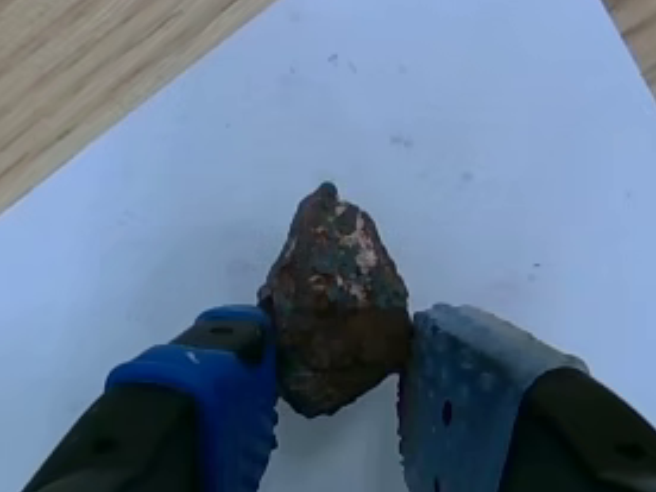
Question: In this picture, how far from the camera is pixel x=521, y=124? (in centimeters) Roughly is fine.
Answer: Close to 13 centimeters.

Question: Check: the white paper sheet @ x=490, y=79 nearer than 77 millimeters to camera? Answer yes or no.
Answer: No

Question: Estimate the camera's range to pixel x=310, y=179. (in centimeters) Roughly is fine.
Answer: Estimated at 12 centimeters.

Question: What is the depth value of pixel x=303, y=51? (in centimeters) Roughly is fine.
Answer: Pixel x=303, y=51 sits about 12 centimeters away.

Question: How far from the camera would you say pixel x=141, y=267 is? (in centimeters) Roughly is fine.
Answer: The depth is 12 centimeters.

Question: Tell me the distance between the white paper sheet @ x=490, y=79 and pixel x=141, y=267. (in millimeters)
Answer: About 51 millimeters apart.

